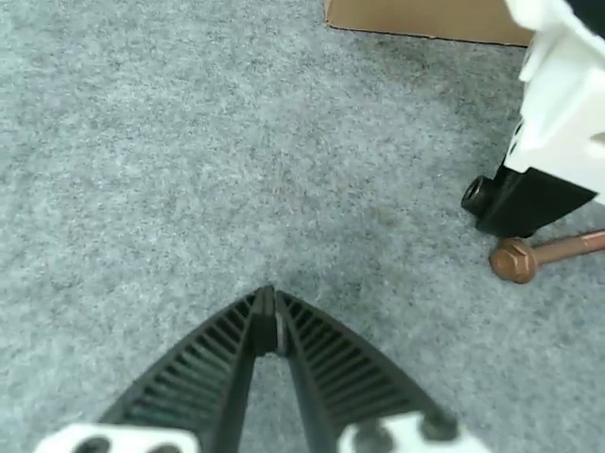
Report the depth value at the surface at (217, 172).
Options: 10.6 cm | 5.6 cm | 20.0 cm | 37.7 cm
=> 20.0 cm
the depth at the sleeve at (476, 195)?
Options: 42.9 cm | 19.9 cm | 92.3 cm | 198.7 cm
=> 19.9 cm
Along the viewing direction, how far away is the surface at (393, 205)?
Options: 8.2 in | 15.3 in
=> 8.2 in
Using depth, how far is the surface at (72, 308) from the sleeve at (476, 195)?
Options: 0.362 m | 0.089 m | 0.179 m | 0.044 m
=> 0.179 m
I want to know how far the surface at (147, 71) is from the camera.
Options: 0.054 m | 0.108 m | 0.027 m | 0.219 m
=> 0.219 m
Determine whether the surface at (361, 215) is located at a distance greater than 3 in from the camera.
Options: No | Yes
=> Yes
